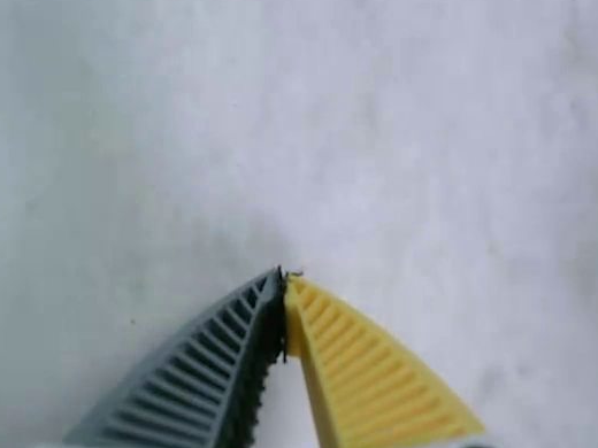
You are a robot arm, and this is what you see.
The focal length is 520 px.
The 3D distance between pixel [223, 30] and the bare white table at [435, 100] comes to 64mm.
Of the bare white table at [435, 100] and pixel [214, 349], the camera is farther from the bare white table at [435, 100].
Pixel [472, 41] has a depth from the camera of 140mm.
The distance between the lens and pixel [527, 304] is 132mm.
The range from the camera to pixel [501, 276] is 133mm.
